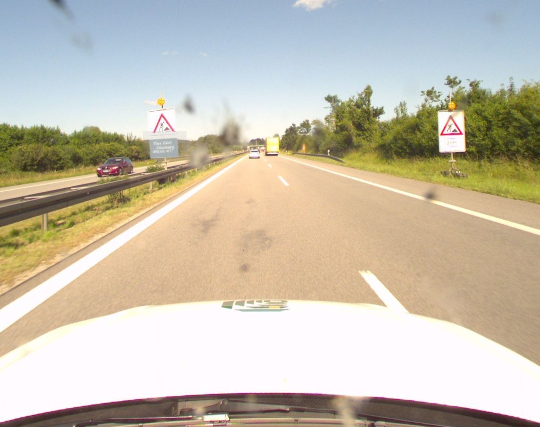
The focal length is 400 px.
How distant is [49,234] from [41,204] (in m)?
0.53

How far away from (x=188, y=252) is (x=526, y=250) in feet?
15.9

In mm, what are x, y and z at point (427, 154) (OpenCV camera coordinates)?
(10727, -4056, 28068)

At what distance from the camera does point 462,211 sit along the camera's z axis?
31.6 feet

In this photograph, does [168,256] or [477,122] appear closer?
[168,256]

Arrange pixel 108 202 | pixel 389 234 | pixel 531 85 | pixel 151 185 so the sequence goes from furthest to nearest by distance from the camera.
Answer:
pixel 531 85, pixel 151 185, pixel 108 202, pixel 389 234

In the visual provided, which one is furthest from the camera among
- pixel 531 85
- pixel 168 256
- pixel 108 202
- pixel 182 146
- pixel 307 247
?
pixel 531 85

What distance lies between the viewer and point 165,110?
1828cm

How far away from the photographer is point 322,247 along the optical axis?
629 centimetres

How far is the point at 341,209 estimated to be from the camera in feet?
32.9

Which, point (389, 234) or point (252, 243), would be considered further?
point (389, 234)

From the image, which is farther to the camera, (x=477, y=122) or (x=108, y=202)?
(x=477, y=122)

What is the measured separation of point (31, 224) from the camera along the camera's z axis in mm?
8549

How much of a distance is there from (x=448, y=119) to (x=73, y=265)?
62.2 ft

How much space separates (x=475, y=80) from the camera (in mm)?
30742

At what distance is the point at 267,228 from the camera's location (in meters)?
7.74

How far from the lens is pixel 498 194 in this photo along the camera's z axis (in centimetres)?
1316

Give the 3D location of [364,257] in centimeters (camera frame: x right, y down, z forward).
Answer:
(129, 57, 587)

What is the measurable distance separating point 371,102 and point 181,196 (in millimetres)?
39280

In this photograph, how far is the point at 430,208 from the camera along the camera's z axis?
33.2 ft

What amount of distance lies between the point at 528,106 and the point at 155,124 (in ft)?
58.8

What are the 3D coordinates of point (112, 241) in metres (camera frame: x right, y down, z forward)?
(-2.63, 0.45, 6.72)

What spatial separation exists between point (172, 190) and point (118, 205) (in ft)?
13.9
